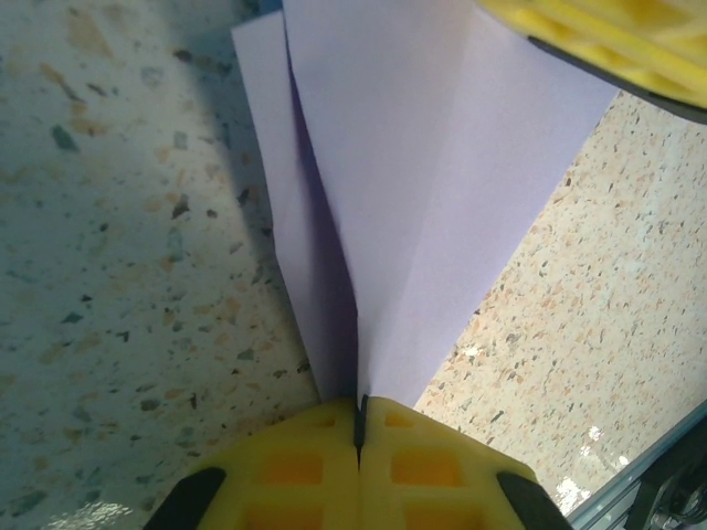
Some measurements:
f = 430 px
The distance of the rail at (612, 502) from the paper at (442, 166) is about 26.2 centimetres.
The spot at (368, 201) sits 7.6 centimetres from the camera.
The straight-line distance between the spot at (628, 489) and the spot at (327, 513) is 28.2 centimetres.
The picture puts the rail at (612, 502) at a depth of 24.6 centimetres.
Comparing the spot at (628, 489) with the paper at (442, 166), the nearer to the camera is the paper at (442, 166).
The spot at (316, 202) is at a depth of 7.0 centimetres.
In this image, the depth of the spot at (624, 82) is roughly 7.7 centimetres.
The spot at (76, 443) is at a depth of 6.3 centimetres.
